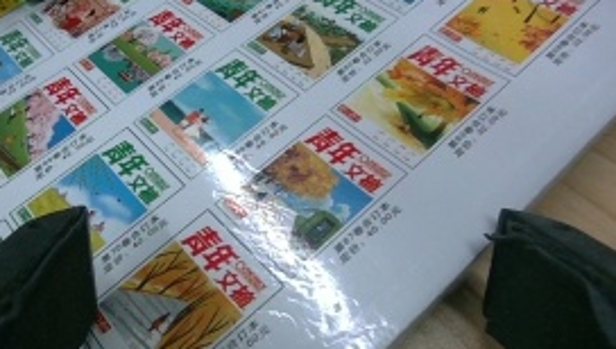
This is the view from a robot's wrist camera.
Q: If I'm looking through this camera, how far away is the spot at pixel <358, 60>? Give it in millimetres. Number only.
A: 131
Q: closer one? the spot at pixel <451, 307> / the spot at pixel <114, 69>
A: spot at pixel <451, 307>
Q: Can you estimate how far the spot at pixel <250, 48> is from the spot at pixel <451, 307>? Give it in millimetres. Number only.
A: 83
